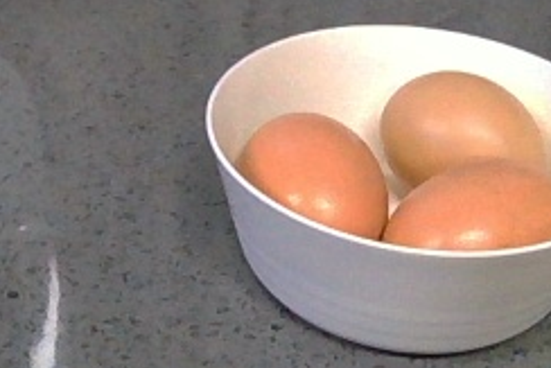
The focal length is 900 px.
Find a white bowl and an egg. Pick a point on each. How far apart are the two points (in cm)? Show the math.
White bowl: pixel (387, 296), depth ≈ 21.5 cm
Egg: pixel (308, 161), depth ≈ 24.6 cm
Gap across the image ≈ 3.5 cm
Depth gap = 24.6 − 21.5 = 3.1 cm
Total distance = √(gap across the image² + depth gap²) = √(3.5² + 3.1²) = 4.7 cm
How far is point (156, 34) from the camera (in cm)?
39.8
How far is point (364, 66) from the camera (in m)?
0.30
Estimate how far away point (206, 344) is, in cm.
23.9
